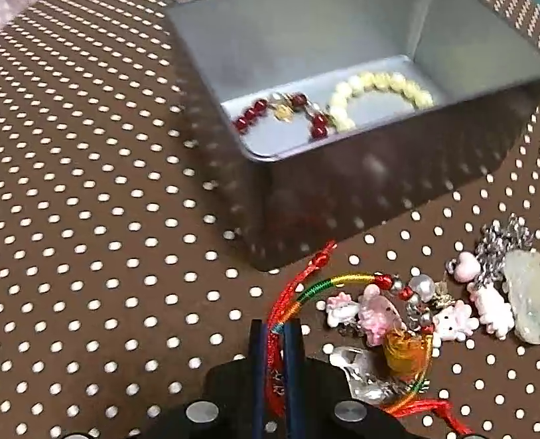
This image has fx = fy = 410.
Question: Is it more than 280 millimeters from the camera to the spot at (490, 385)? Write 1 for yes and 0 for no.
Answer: 0

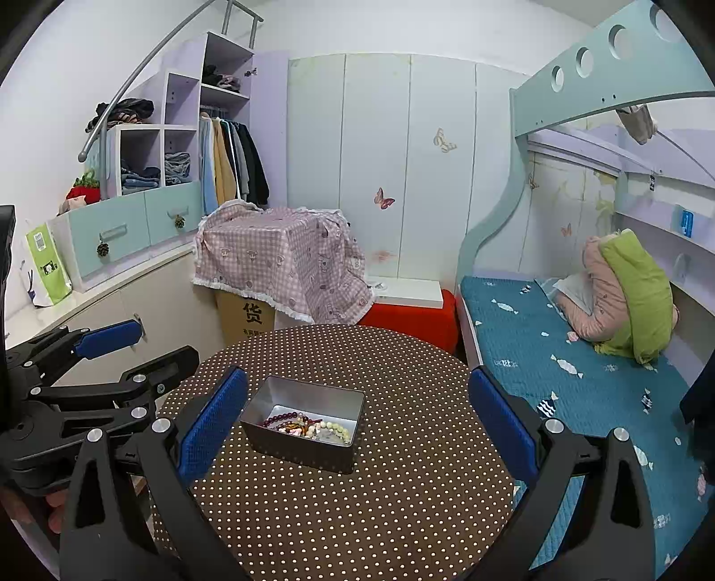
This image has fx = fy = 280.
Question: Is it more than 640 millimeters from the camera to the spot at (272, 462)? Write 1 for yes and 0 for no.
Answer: 0

